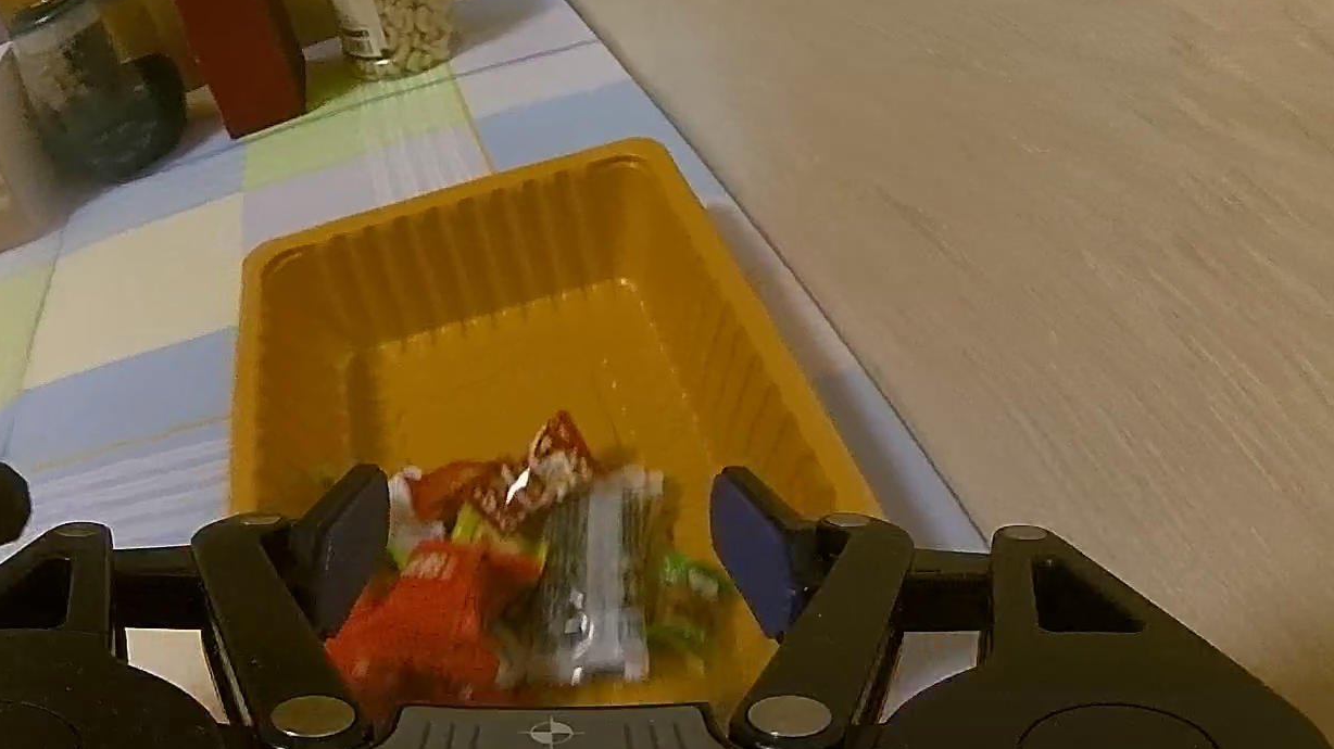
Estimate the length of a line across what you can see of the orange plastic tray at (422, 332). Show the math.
Actual size ~ 21.5 cm
Edge pixels: (231, 460), (772, 323)
Size in the image = sqrt((772 - 231)**2 + (460 - 323)**2) = 558 px
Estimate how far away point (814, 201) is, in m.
0.36
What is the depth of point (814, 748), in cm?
5.4
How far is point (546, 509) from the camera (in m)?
0.31
